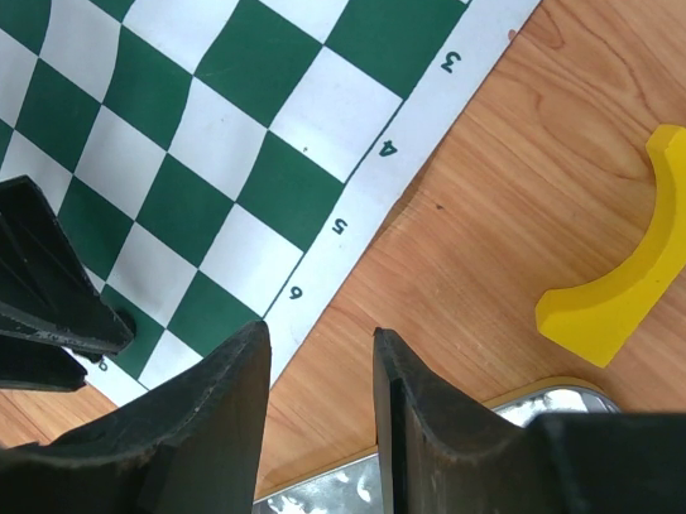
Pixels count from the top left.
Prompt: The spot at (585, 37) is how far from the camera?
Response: 17.7 cm

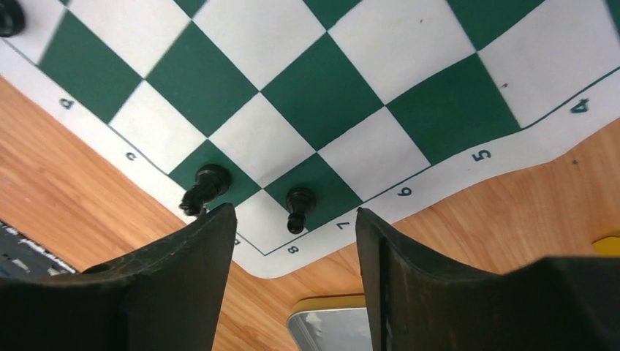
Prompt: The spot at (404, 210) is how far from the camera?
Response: 15.7 cm

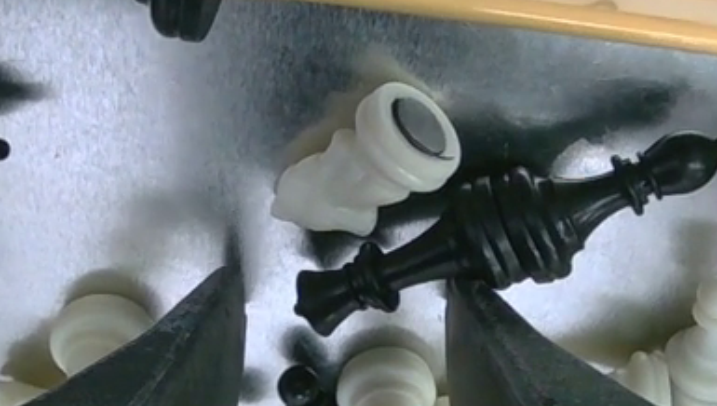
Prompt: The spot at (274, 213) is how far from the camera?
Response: 14.1 cm

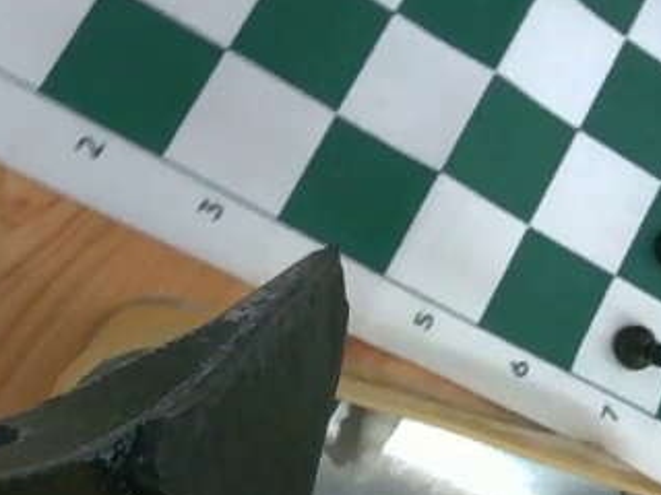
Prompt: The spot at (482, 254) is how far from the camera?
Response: 29.0 cm

